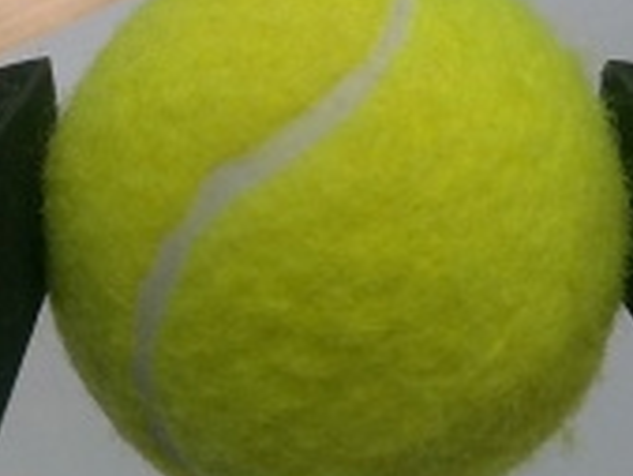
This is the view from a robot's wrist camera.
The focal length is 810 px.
Estimate the distance that separates the point at <237, 384> and the point at <601, 474>. [mm] Just the number. 196
Quick one: the point at <80, 312> or the point at <601, 474>, which is farther out from the camera? point at <601, 474>
what's the real distance the point at <117, 260> to the point at <80, 312>
[mm] Just the number. 11
Is the point at <237, 384> nearer the camera than the point at <50, 1> is? True or false? true
How far back from the lens is the point at <597, 211> in mm? Just the number. 89
Find the distance between the point at <117, 260> and the camera. [mm] Just the number. 85
Let me know the depth of the point at <279, 357>. [mm] Just the number. 79
